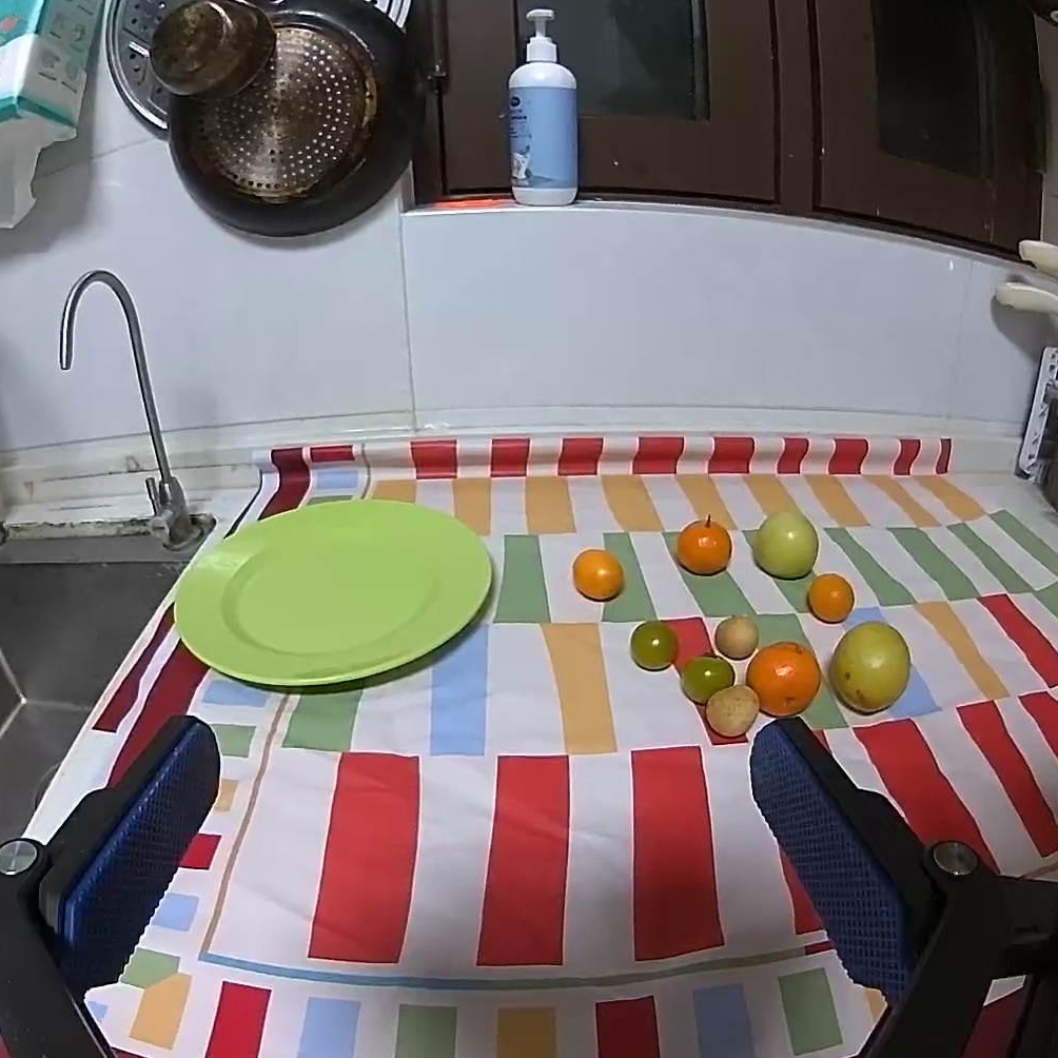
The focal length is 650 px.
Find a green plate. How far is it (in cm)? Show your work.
Location: (325, 593)
Endpoints: (174, 621), (490, 565)
Size in the image = √((490 - 174)² + (621 - 565)²) = 321 px
Physical size ≈ 21.8 cm
Depth = focal length × physical size / size in the image = 650 × 21.8 / 321 = 44.1 cm
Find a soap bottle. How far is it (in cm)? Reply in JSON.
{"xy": [542, 90], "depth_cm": 45.2}
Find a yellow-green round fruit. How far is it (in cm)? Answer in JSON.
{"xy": [869, 665], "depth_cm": 30.3}
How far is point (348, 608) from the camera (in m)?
0.423
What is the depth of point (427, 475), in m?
0.605
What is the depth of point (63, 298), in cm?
53.0
